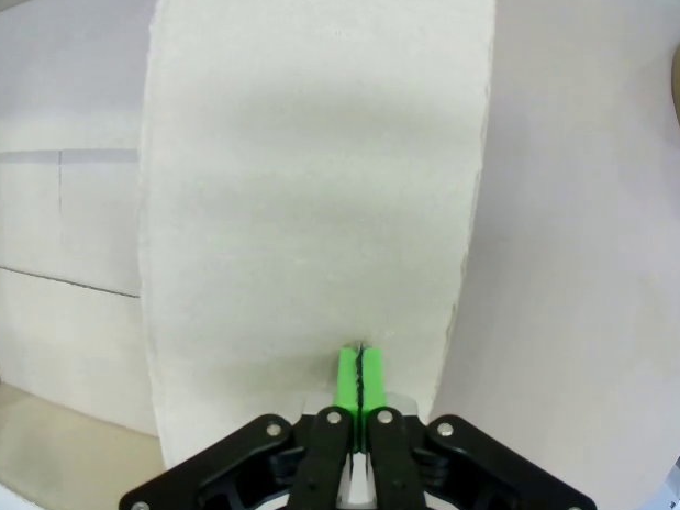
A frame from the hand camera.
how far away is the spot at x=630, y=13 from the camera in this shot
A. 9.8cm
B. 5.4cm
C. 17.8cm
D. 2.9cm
C. 17.8cm
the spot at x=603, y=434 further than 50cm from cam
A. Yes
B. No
B. No
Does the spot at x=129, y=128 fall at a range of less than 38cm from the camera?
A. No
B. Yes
B. Yes
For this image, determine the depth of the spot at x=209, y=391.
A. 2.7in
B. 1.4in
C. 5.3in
C. 5.3in
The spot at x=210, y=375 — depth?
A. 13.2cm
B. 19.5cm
A. 13.2cm
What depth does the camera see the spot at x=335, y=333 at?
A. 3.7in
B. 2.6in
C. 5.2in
C. 5.2in
